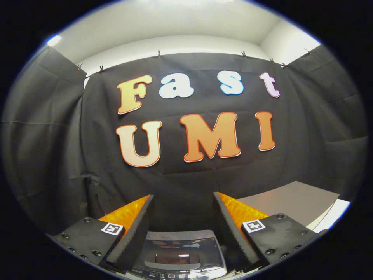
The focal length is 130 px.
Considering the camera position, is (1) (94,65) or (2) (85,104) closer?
(2) (85,104)

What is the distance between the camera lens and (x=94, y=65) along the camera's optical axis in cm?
102.7

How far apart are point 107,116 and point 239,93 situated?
1.030 meters

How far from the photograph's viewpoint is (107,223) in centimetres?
6.1

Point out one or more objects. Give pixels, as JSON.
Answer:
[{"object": "washing machine", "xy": [180, 254]}, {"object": "black cloth wall", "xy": [59, 155]}]

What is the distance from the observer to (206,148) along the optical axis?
795mm

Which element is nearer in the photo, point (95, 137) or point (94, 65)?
point (95, 137)

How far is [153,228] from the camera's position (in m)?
0.788

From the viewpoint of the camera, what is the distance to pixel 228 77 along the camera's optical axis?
33.82 inches

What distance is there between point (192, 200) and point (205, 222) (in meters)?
0.276

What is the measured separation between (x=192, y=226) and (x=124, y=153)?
0.825m

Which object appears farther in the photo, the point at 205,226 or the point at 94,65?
the point at 94,65

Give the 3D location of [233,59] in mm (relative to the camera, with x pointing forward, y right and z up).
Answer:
(890, 433, 847)

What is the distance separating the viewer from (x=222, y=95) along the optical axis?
0.838m

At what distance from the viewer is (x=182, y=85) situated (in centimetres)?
85.8

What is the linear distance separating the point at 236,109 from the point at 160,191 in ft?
2.742

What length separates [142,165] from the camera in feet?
2.650

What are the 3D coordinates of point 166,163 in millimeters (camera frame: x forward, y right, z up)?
(804, -129, -174)
